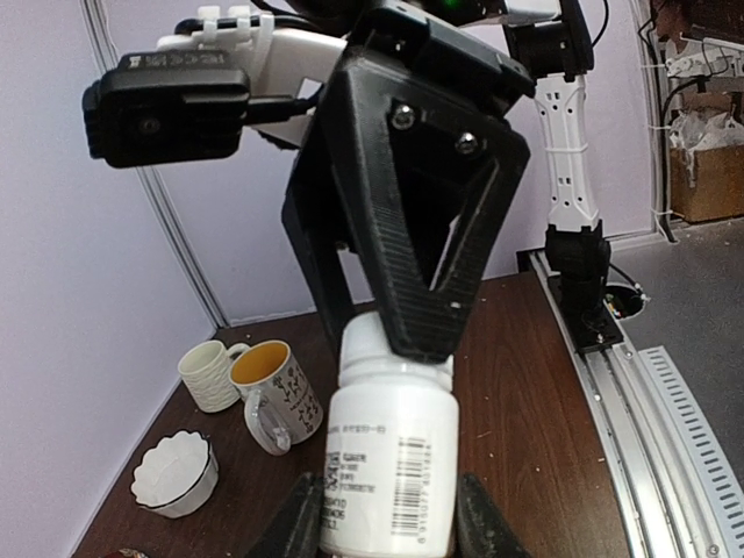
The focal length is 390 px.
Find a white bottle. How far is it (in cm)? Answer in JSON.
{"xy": [393, 415], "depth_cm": 8.1}
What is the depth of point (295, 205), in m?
0.14
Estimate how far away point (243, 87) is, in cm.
10.3
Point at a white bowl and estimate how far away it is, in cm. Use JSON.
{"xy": [174, 483], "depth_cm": 45.4}
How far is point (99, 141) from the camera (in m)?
0.10
